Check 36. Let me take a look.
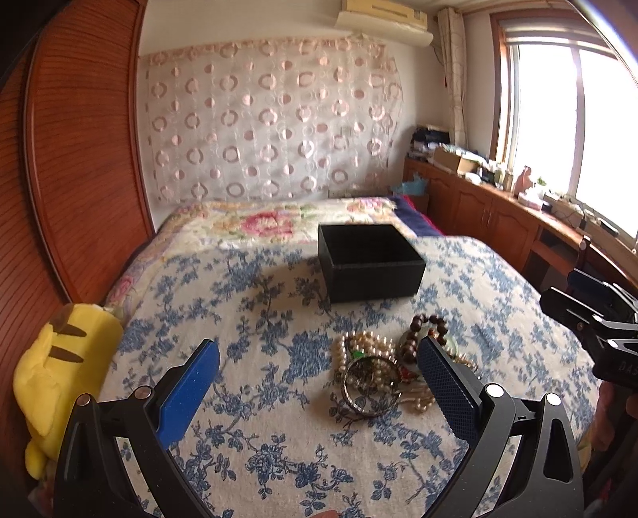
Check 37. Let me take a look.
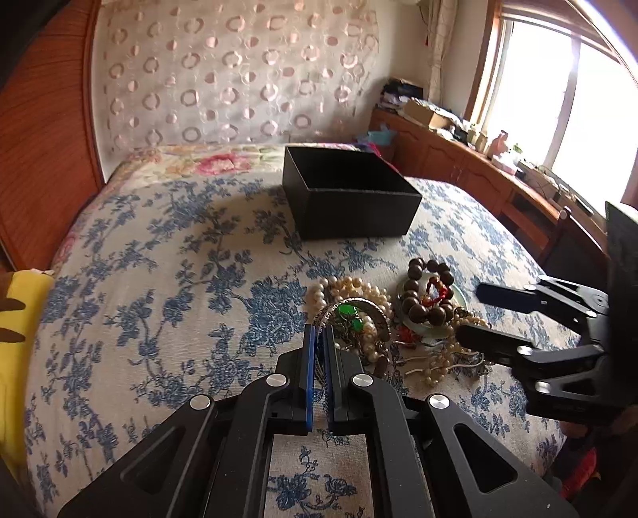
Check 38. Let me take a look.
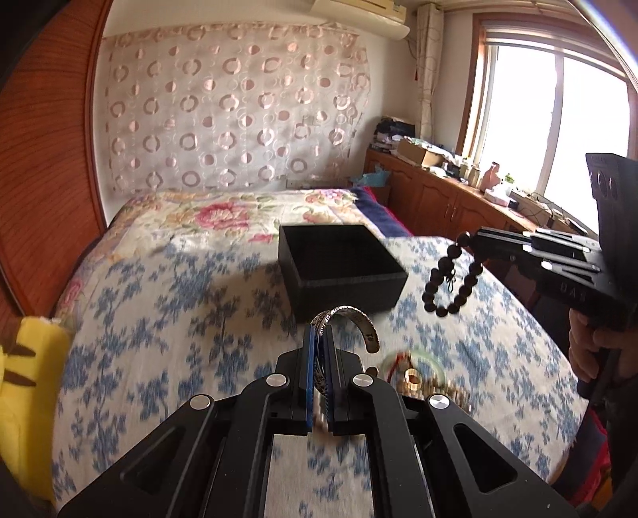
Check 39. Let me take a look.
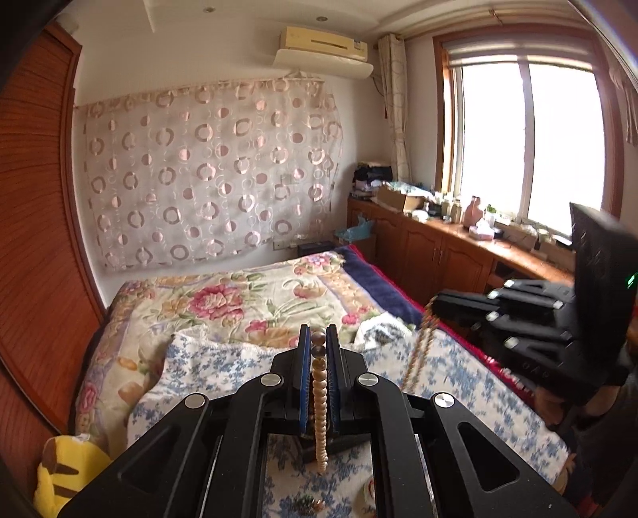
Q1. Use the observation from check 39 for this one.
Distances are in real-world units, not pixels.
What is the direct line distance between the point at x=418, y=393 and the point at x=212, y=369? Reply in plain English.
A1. 0.623 meters

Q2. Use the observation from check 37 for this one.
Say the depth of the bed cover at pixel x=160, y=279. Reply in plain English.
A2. It's 0.180 meters away.

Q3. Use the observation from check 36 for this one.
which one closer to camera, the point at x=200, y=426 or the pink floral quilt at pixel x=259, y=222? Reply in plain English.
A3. The point at x=200, y=426 is nearer.

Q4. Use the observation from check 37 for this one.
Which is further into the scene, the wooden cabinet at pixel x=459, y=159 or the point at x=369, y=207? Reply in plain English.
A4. The more distant is the wooden cabinet at pixel x=459, y=159.

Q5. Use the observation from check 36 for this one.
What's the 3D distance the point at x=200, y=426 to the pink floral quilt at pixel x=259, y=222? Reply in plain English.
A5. About 1.152 meters.

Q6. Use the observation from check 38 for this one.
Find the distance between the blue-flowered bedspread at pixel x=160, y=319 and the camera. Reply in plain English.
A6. Looks like 0.235 meters.

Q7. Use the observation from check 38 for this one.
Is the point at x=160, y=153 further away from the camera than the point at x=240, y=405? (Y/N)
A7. Y

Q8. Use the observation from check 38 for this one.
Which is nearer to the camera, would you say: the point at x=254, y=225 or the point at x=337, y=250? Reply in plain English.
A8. The point at x=337, y=250 sits closer.

